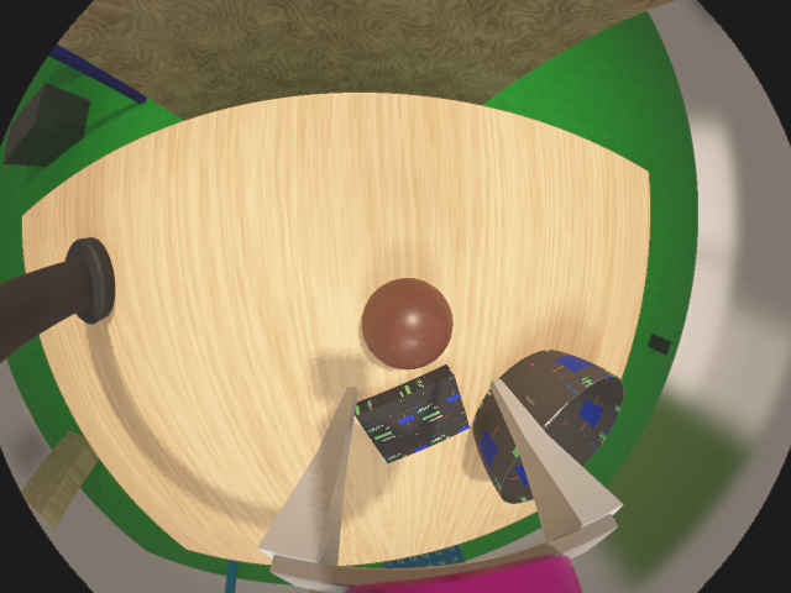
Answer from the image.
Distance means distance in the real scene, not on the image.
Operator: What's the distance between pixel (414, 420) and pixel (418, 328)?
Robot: ~126 mm.
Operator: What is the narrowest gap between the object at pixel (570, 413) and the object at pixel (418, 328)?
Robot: ~105 mm.
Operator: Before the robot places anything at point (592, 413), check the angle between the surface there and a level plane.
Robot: ~85°.
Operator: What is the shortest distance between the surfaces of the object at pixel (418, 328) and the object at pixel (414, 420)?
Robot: ~40 mm.
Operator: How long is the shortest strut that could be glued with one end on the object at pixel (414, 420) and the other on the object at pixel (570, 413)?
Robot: ~12 mm.
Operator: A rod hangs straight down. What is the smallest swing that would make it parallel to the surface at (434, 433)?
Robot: ~90°.
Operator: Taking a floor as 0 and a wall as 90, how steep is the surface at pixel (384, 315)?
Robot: ~50°.
